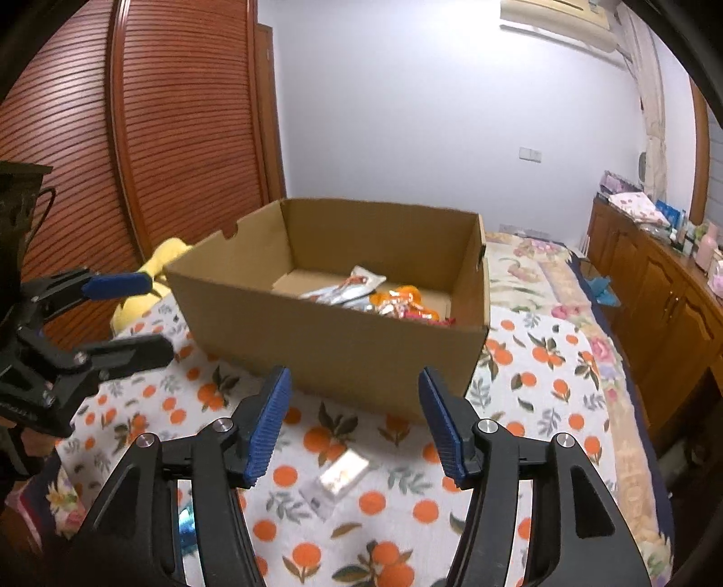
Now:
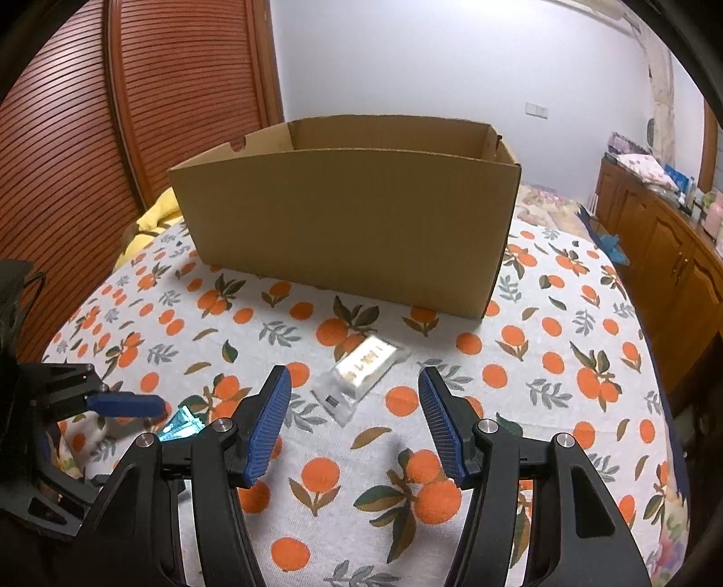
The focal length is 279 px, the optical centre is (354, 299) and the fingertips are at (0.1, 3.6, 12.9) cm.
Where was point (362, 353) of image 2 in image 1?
[339, 468]
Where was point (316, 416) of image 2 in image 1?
[303, 511]
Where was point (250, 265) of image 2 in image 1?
[243, 361]
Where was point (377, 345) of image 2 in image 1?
[353, 461]
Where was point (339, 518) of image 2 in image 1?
[321, 585]
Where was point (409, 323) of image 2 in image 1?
[383, 434]
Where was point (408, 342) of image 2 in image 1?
[381, 453]
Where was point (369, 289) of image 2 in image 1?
[350, 398]
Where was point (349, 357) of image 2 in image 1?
[329, 469]
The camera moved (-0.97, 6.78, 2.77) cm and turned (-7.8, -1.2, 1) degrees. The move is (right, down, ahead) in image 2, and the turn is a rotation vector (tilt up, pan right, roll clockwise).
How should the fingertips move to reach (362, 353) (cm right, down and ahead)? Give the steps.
Match in image 1: (339, 468)
Lens distortion: too large to triangulate
Depth: about 17.4 cm
Right of the camera = (x - centre x) * depth / focal length = (362 - 354) * 17.4 / 279 = 0.5 cm
Down from the camera = (y - centre y) * depth / focal length = (353 - 299) * 17.4 / 279 = 3.4 cm
Offset = (right, down, depth) - fingertips = (0.5, 3.4, 17.4) - (0.1, 3.6, 12.9) = (0.4, -0.2, 4.5) cm
Between the fingers? no
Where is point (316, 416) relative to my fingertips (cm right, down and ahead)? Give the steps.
Match in image 1: (303, 511)
Lens distortion: too large to triangulate
Depth: about 15.9 cm
Right of the camera: about -2.3 cm
Down from the camera: about 7.2 cm
Offset = (right, down, depth) - fingertips = (-2.3, 7.2, 15.9) - (0.1, 3.6, 12.9) = (-2.4, 3.6, 3.0) cm
Between the fingers? no
